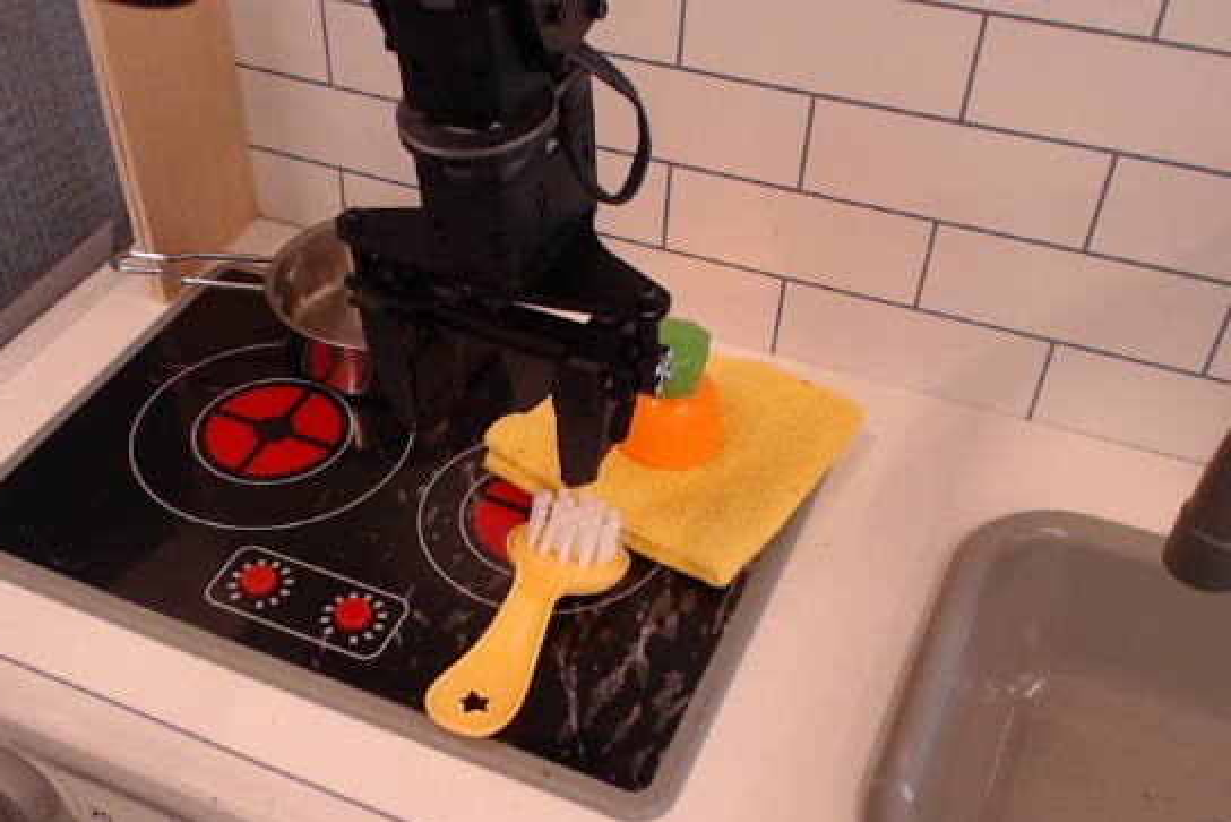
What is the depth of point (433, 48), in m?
0.321
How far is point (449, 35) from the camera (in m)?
0.317
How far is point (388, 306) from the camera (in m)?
0.393
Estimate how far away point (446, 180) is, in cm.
34.8
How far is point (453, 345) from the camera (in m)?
0.425
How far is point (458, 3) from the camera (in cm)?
31.0
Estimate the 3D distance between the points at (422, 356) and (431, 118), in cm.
8.9
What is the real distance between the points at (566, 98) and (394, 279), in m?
0.075
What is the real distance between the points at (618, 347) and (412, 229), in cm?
6.9
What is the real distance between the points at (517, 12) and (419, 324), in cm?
10.7
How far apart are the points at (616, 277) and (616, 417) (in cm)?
5.5
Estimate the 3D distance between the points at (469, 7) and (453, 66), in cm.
1.6
